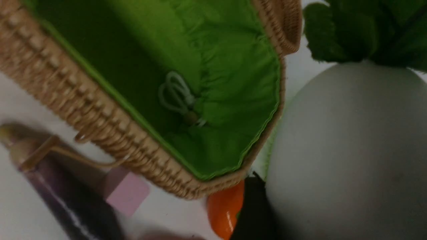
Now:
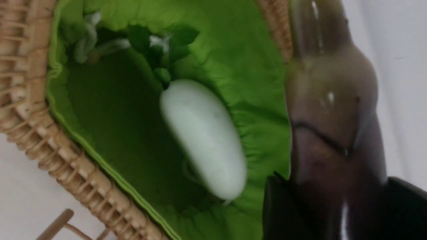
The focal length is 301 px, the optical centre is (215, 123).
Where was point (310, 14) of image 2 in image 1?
out of view
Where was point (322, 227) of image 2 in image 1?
on the gripper
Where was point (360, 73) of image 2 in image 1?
moved
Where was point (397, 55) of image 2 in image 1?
out of view
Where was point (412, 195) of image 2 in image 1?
on the gripper
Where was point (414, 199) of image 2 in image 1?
on the gripper
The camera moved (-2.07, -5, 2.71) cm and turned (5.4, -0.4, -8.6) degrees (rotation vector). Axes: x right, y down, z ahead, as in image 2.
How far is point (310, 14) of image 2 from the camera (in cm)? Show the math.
Match in image 1: out of view, so can't triangulate
Depth by eye ≈ 9.0 cm
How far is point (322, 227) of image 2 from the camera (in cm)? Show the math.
Match in image 1: it moves with the camera, so can't triangulate
Depth by eye ≈ 9.7 cm
